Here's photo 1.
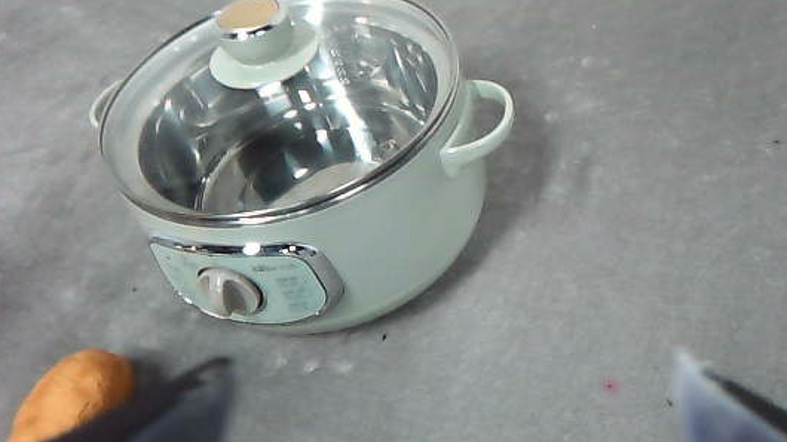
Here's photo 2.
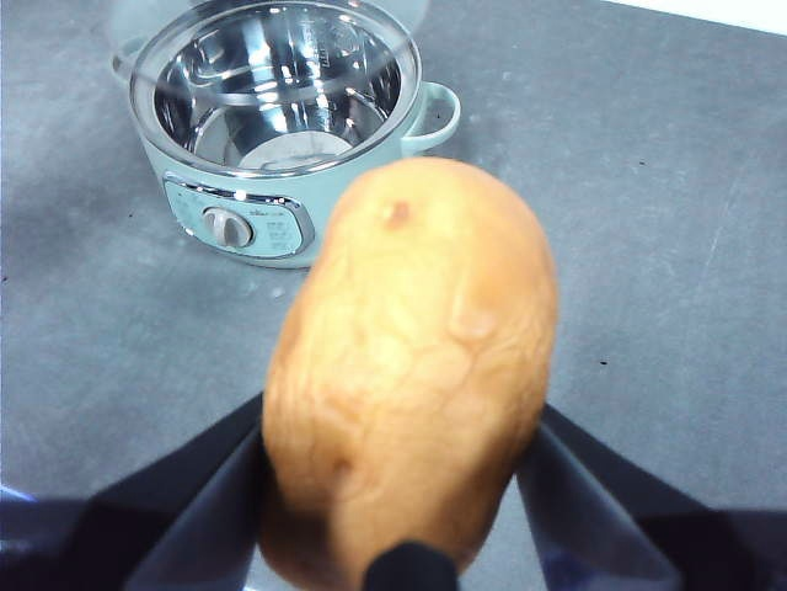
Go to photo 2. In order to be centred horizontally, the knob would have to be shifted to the right.
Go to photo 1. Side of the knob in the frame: left.
